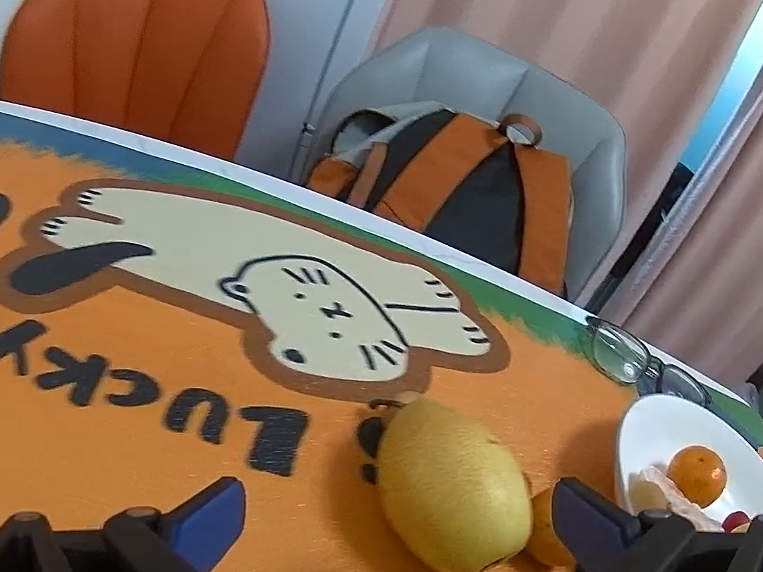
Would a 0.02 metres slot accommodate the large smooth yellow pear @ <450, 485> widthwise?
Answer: No
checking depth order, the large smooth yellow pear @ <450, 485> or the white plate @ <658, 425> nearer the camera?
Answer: The large smooth yellow pear
